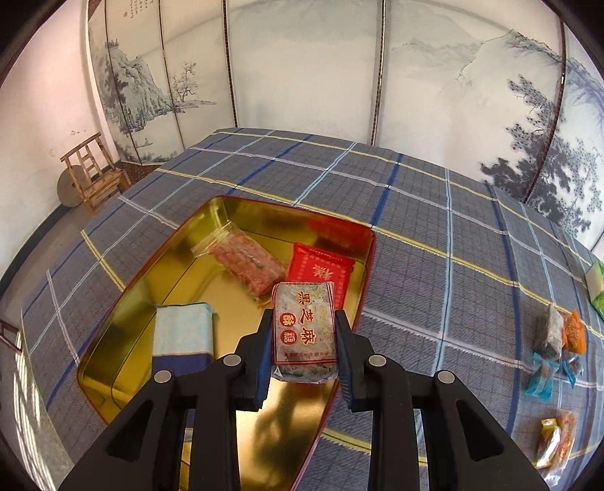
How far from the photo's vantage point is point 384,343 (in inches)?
6.96

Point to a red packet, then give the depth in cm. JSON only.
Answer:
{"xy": [321, 264], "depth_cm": 20.7}

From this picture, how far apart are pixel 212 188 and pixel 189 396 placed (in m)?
0.338

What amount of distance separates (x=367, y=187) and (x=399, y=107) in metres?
0.353

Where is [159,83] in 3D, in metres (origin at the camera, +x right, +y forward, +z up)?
(-0.732, 0.764, 0.875)

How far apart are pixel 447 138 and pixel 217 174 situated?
56.4cm

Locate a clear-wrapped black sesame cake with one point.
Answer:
(304, 332)

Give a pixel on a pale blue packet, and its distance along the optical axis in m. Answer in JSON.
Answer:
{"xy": [183, 331], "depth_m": 0.166}

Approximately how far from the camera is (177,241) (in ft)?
0.660

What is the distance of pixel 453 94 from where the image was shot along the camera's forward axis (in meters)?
0.378

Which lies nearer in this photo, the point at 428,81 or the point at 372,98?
the point at 428,81

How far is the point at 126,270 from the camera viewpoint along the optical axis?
229 millimetres

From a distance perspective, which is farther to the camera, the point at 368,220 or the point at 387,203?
the point at 387,203

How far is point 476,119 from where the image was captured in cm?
38.5

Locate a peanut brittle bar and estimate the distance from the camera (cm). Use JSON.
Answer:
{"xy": [244, 261], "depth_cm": 21.2}

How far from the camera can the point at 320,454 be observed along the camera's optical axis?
0.119m

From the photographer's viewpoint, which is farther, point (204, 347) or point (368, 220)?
point (368, 220)

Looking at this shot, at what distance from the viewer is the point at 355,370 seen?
78 mm

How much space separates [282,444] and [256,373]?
0.105 meters

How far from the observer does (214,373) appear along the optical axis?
6.9cm

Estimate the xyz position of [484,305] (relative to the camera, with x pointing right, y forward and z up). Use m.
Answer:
(0.198, 0.192, -0.054)
